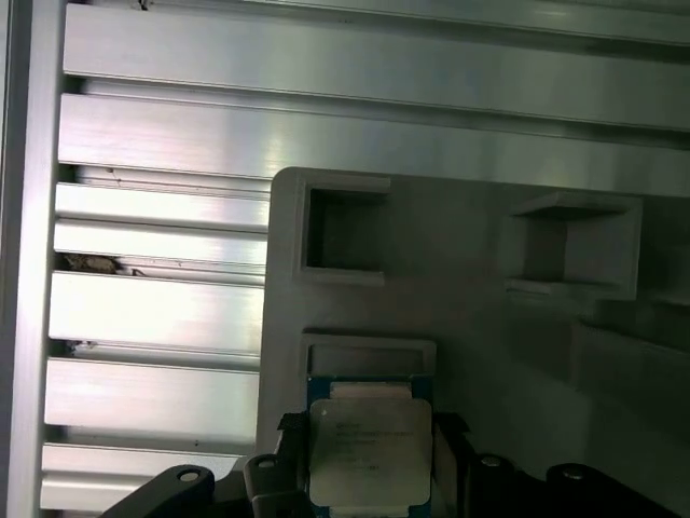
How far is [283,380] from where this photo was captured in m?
0.189

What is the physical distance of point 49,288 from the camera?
0.191 m

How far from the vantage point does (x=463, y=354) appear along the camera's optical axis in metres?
0.192

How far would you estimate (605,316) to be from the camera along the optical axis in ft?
0.638

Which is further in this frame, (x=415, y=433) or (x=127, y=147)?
(x=127, y=147)

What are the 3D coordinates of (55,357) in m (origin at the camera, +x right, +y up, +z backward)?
(-0.132, -0.043, -0.192)

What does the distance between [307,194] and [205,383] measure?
0.339ft

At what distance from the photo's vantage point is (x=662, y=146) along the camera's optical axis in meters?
0.200

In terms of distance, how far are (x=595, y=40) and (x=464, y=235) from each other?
111mm

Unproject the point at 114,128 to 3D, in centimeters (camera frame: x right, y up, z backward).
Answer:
(-10.3, 6.0, -18.9)

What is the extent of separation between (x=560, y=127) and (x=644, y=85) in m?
0.044

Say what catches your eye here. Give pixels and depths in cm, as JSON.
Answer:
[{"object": "cpu", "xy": [370, 451], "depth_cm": 14.3}]

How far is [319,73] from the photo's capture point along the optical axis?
0.626ft

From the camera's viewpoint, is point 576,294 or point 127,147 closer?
point 576,294

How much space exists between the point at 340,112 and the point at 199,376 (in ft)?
0.446

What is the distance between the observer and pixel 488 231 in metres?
0.190

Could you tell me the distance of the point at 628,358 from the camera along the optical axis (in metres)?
0.160
